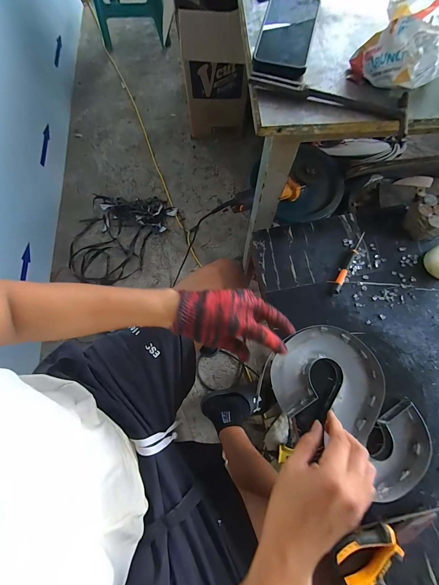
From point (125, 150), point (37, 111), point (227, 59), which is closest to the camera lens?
point (227, 59)

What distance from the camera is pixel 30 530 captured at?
0.25m

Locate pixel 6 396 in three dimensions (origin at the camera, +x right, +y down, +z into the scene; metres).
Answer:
(-0.226, 0.110, 0.281)

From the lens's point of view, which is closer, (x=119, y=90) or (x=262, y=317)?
(x=262, y=317)

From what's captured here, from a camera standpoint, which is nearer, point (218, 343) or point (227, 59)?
point (218, 343)

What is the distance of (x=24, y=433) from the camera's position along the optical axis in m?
0.28

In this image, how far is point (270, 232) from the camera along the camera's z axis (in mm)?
497

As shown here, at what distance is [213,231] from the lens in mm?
1156

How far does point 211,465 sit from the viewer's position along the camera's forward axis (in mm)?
517

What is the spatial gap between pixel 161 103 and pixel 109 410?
1536 millimetres

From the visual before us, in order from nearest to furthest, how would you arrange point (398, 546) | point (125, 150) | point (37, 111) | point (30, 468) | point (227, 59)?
point (30, 468) → point (398, 546) → point (227, 59) → point (37, 111) → point (125, 150)

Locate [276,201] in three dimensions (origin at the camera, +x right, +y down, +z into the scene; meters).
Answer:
(0.134, -0.214, 0.591)

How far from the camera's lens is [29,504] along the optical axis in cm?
25.7

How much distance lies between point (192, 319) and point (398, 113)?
0.41 metres

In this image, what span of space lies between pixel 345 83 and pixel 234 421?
84.9 cm

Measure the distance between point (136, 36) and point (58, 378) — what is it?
72.28 inches

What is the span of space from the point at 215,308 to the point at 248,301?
0.05 metres

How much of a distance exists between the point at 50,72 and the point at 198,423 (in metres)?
1.67

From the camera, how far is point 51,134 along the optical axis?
45.19 inches

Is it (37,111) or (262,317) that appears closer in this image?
(262,317)

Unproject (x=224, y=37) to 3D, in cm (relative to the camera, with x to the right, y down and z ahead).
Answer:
(1.9, -86.5, 84.9)

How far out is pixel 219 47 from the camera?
879 millimetres

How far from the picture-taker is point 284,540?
0.26 m
